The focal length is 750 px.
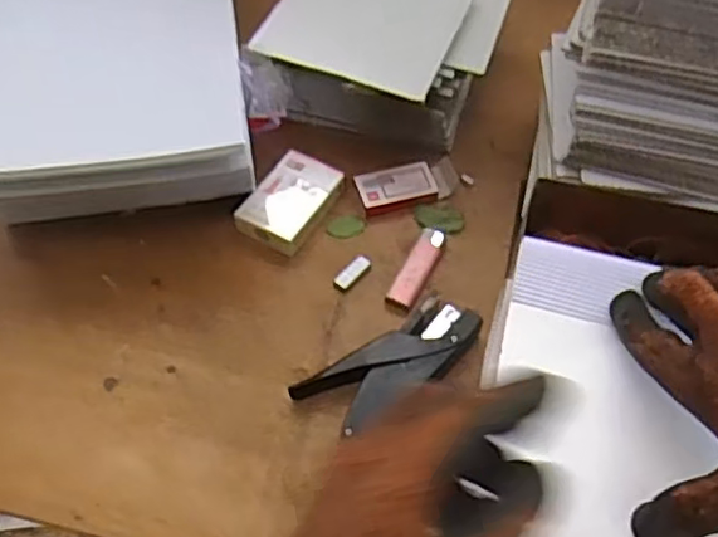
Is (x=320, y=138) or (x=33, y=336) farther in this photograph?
(x=320, y=138)

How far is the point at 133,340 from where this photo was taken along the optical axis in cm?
59.8

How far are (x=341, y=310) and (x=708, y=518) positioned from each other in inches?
14.08

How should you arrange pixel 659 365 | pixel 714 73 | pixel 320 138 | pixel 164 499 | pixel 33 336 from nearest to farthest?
pixel 659 365, pixel 714 73, pixel 164 499, pixel 33 336, pixel 320 138

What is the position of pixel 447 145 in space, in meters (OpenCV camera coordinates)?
(0.082, -0.113, 0.702)

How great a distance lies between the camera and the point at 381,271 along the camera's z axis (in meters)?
0.630

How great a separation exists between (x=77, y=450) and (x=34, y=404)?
0.164 feet

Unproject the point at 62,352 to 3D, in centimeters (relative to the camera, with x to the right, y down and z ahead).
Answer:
(-22.5, 6.5, 58.7)

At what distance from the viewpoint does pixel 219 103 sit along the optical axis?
2.093 ft

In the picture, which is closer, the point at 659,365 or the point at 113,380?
the point at 659,365

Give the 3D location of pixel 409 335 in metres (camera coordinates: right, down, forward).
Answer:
(0.039, 0.052, 0.574)

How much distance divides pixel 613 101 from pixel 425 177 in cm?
19.8

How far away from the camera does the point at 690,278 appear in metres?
0.344

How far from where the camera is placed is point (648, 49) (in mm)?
464

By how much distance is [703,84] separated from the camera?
0.475 metres

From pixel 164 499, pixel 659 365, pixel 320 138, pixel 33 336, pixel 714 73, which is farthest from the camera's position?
pixel 320 138

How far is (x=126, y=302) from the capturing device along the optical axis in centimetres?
61.8

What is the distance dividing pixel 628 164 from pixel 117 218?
1.395ft

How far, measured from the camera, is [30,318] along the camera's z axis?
0.606 m

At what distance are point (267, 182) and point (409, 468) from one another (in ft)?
1.456

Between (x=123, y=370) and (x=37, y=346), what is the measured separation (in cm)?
6.9

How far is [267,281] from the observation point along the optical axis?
63.1 centimetres

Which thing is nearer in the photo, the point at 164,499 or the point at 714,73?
the point at 714,73
